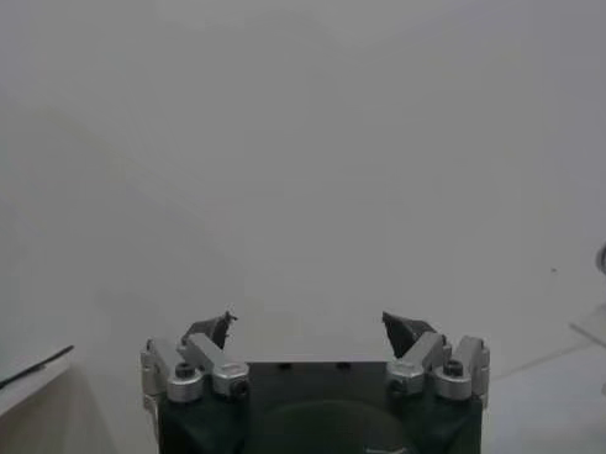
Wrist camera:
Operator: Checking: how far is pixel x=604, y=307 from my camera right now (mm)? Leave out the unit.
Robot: 336
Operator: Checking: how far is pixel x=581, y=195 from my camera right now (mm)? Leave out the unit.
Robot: 627
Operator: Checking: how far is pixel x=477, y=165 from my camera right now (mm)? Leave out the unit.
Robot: 616
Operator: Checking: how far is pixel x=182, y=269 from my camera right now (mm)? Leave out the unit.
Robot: 619
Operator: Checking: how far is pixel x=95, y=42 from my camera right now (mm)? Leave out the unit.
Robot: 581
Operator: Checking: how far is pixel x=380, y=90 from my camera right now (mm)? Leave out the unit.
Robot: 600
